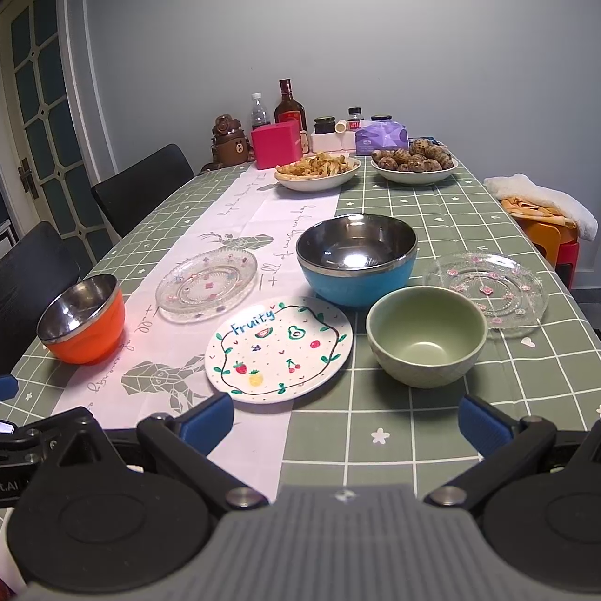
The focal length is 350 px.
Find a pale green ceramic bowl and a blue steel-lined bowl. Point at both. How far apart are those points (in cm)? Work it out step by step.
Pale green ceramic bowl: pixel (426, 332), depth ≈ 32.7 cm
Blue steel-lined bowl: pixel (379, 242), depth ≈ 40.4 cm
Offset across the image ≈ 10.8 cm
Depth offset = 40.4 - 32.7 = 7.7 cm
Total distance = √(offset across the image² + depth offset²) = √(10.8² + 7.7²) = 13.3 cm
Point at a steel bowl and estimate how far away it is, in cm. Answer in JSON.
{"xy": [85, 305], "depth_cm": 37.6}
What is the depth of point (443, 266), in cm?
43.2
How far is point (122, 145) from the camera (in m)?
1.076
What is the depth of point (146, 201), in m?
0.808
